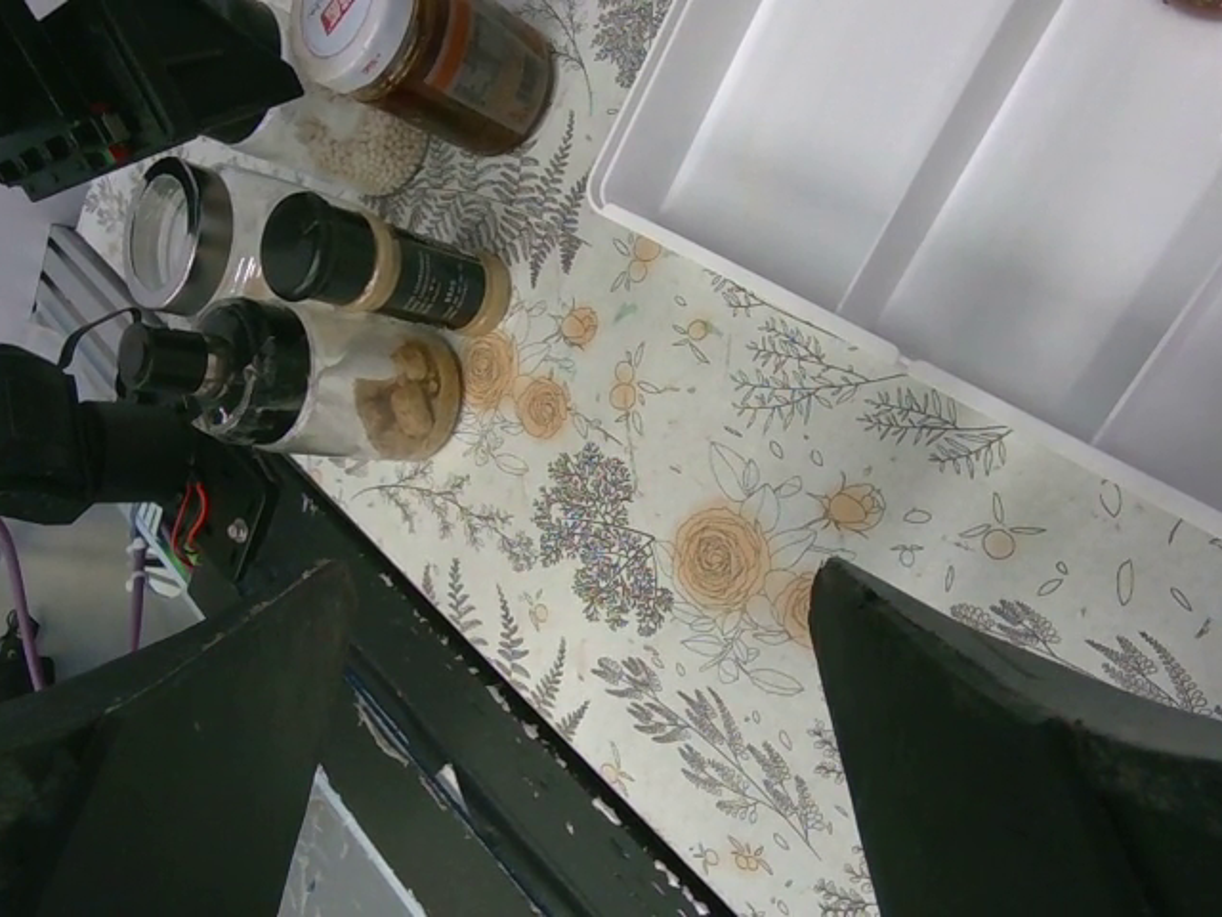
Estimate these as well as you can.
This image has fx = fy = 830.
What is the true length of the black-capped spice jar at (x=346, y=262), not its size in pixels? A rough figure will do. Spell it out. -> eleven centimetres
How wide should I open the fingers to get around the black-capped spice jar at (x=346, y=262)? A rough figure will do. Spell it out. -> three centimetres
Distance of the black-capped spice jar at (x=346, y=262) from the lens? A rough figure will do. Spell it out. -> thirty-one centimetres
